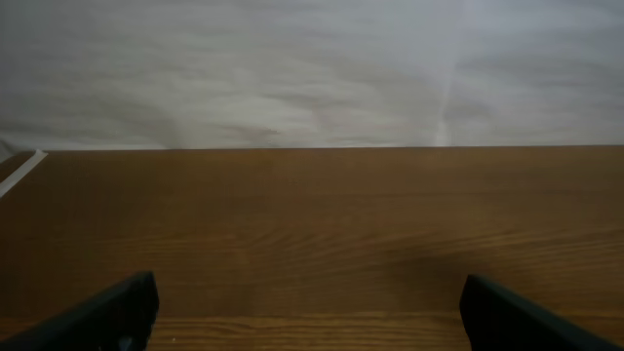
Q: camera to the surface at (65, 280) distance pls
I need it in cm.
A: 36.4 cm.
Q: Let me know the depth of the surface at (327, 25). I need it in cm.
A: 54.4 cm.
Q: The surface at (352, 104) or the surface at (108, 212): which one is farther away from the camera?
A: The surface at (352, 104).
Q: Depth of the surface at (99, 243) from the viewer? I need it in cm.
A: 41.7 cm.
